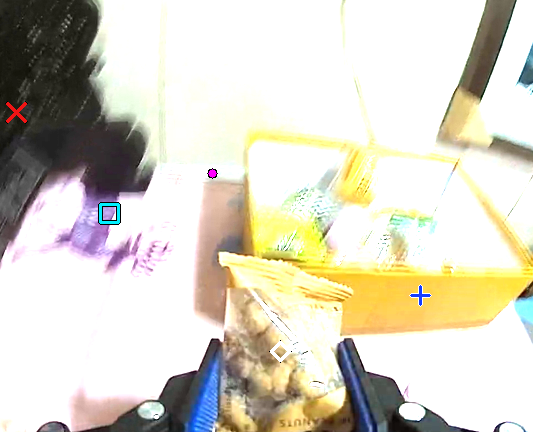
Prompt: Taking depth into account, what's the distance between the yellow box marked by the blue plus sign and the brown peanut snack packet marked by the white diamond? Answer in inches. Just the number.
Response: 10.3

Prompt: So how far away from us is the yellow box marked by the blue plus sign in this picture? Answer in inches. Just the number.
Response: 12.0

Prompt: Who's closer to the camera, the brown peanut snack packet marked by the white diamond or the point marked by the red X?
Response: brown peanut snack packet marked by the white diamond

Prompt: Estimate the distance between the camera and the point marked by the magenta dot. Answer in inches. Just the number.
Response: 22.3

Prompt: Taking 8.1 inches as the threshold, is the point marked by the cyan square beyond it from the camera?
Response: Yes.

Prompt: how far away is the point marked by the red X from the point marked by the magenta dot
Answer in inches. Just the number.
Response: 13.2

